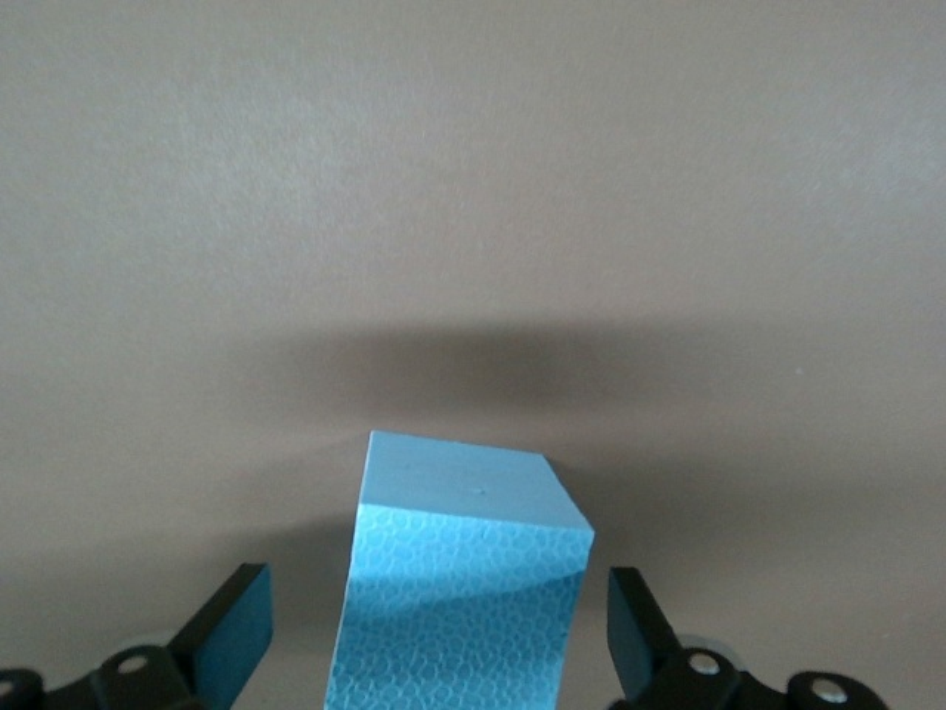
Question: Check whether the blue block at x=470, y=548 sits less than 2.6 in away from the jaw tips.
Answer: yep

